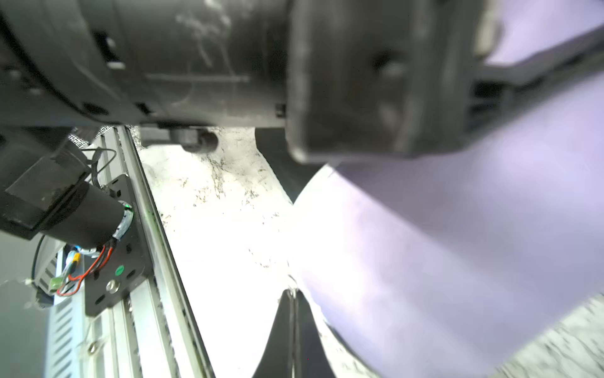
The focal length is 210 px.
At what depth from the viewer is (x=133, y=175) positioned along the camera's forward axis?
35.4 centimetres

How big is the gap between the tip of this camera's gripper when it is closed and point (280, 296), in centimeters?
10.8

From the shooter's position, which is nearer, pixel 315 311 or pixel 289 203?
pixel 315 311

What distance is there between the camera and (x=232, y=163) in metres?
0.316

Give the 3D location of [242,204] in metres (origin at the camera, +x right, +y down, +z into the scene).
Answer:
(-0.065, 0.025, 0.266)

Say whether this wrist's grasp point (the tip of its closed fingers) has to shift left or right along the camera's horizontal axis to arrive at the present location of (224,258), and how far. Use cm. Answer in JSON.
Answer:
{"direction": "left", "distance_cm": 7.6}

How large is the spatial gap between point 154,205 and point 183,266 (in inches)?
4.64

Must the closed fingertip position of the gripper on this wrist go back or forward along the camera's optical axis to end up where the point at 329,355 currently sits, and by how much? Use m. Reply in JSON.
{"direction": "forward", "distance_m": 0.063}

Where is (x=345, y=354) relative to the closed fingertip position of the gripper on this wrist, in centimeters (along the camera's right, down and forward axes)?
(3.8, 6.8, 6.2)

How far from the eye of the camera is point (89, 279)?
248 millimetres

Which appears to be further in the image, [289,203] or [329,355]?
[289,203]

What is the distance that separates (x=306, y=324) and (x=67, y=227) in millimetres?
301

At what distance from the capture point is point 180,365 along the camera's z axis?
0.185 metres

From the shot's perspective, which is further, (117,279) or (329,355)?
(117,279)

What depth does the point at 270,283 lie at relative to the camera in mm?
202

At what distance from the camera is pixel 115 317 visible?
22.3cm

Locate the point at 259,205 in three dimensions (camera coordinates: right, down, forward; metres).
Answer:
(-0.042, 0.025, 0.259)

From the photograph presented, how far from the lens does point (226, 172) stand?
0.309 meters

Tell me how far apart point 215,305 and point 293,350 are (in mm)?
168

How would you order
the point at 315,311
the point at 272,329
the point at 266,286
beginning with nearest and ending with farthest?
1. the point at 272,329
2. the point at 315,311
3. the point at 266,286

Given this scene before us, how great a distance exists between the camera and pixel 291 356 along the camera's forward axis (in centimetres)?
6.2

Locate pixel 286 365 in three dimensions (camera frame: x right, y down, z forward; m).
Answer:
(-0.002, 0.047, 0.059)

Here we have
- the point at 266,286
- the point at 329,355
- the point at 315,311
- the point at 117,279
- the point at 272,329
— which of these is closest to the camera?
the point at 272,329

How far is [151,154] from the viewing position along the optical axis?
392 millimetres

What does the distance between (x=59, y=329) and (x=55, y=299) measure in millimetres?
44

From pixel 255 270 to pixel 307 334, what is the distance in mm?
155

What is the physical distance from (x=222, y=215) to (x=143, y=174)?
0.197 metres
